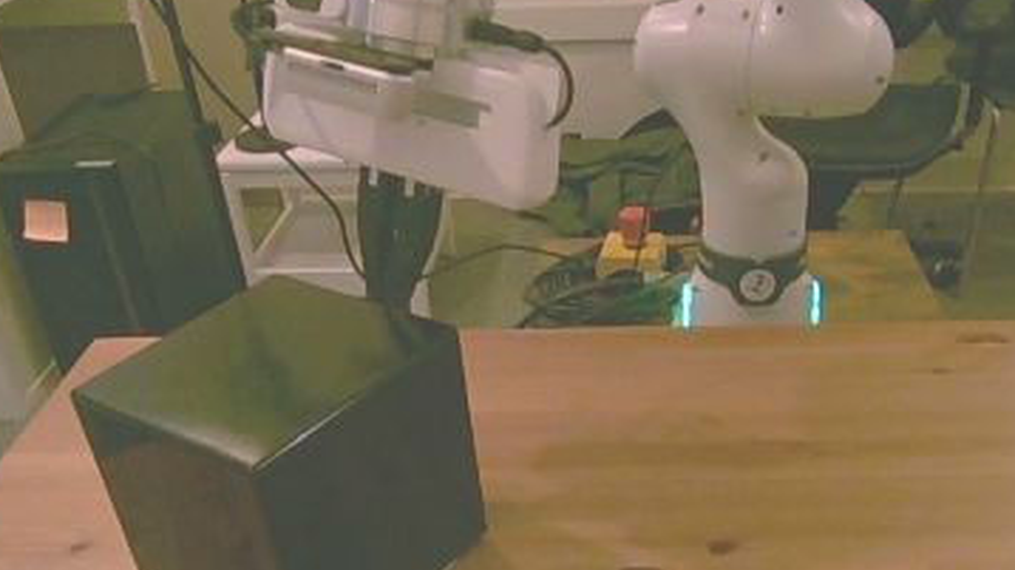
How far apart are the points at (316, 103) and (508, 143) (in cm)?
14.0
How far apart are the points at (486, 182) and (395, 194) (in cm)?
7.3
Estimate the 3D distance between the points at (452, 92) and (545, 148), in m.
0.063
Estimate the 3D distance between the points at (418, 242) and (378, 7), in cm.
14.2
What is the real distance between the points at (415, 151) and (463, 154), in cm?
3.4
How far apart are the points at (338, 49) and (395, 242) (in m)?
0.116
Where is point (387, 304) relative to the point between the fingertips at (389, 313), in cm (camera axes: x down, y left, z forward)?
-0.4, -0.1, -1.5
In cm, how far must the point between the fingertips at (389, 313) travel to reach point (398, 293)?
2.3
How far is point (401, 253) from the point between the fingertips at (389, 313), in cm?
4.8
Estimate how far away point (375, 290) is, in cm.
70.1
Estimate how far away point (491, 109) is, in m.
0.620
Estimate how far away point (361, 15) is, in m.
0.612
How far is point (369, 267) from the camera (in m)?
0.698
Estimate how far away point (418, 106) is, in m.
0.643
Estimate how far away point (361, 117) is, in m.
0.662
